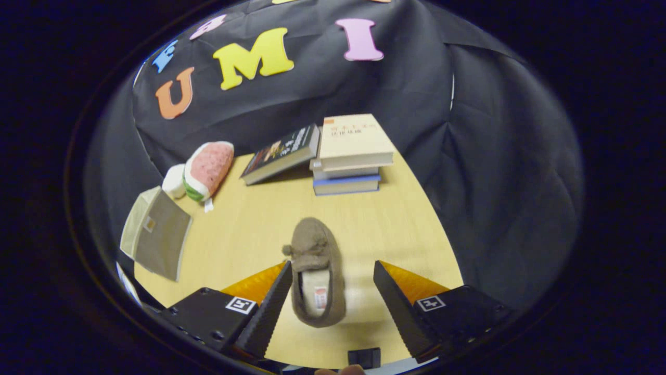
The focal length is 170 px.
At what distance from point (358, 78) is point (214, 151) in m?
0.670

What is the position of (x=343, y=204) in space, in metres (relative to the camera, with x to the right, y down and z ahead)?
(0.012, 0.037, 0.396)

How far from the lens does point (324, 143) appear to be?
394 millimetres

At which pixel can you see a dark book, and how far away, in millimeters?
(280,153), 440 millimeters

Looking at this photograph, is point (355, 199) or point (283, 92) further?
point (283, 92)

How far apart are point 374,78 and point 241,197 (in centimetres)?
73.7

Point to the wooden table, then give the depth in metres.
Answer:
(380,228), 0.327 metres

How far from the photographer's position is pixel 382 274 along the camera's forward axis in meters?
0.125

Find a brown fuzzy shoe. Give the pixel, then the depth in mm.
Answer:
(316, 270), 246 mm

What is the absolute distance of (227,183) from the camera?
0.523 meters

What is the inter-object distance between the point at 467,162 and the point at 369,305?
2.464 ft

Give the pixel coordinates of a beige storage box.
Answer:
[156,236]

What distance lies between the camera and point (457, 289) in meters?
0.064

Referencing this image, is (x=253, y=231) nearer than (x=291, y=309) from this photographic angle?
No

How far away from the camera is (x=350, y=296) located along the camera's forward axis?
218 millimetres

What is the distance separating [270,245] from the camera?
31.8 centimetres

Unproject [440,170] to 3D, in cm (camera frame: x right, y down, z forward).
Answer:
(58.1, -13.1, 81.2)

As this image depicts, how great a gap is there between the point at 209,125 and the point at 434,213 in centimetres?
101.5

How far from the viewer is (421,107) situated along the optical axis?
2.108 ft

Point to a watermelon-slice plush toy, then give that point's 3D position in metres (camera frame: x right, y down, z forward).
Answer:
(206, 170), at (-0.441, -0.080, 0.429)

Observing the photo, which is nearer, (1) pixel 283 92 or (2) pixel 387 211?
(2) pixel 387 211

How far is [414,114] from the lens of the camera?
26.59 inches
